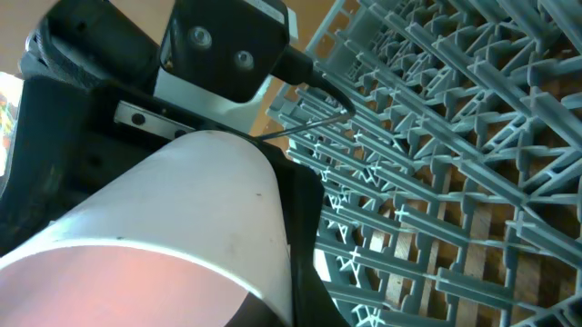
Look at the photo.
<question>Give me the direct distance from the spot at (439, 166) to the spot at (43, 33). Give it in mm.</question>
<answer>Approximately 325 mm</answer>
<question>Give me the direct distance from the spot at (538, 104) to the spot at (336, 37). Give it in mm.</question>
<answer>Approximately 368 mm</answer>
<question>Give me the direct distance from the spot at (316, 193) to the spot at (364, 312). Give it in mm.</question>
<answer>Approximately 225 mm</answer>
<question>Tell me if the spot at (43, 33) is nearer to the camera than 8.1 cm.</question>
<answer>No</answer>
